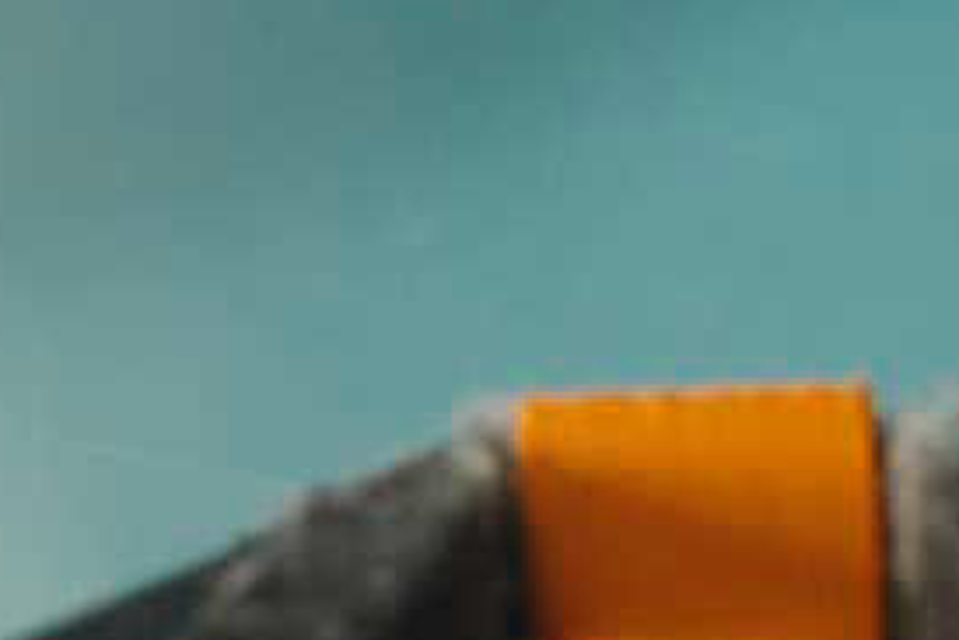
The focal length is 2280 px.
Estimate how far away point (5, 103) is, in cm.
30.4
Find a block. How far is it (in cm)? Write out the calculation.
Pixel: (701, 571)
Opposite edges: (531, 579), (887, 563)
Apparent span = sqrt((887 - 531)^2 + (579 - 563)^2) = 356 px
Actual span ≈ 2.2 cm
Distance = focal length * actual span / apparent span = 2280 * 2.2 / 356 = 14.1 cm
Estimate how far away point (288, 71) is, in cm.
30.7
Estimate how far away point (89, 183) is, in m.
0.304
